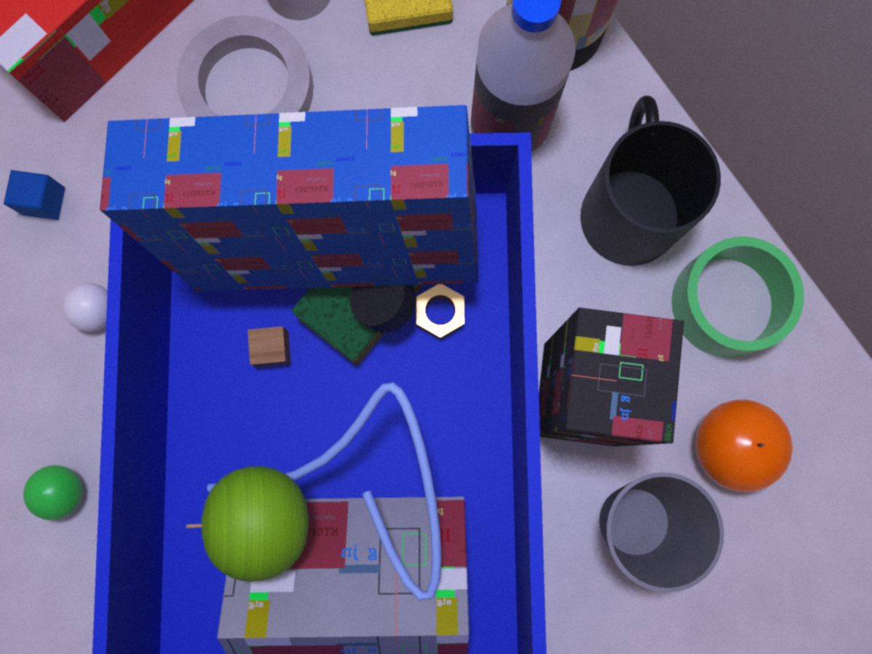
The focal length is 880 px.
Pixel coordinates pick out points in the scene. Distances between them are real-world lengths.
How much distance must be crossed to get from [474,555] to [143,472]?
0.867ft

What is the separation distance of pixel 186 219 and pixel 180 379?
234 mm

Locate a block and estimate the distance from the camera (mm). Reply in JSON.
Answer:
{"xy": [34, 195], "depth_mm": 712}

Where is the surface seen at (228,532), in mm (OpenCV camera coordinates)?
(-135, 134, 572)

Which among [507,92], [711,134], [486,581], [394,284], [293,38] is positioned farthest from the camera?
[711,134]

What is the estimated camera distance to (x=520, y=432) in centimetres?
64.3

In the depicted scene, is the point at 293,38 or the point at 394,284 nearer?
the point at 394,284

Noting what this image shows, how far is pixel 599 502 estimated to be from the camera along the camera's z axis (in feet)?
2.336

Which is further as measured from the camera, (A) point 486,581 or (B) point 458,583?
(A) point 486,581

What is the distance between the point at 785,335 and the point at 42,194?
1.977ft

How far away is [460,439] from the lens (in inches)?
28.21

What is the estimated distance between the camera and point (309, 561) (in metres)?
0.644

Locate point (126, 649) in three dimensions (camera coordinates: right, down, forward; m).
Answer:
(-0.218, 0.226, 0.618)

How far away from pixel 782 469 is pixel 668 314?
0.505ft

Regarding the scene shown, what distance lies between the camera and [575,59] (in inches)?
29.36

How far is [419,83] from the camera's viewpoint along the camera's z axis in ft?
2.508

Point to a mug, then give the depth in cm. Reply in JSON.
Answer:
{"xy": [650, 189], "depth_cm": 74.6}

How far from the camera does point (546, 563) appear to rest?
0.705 meters

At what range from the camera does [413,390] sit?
2.371 ft
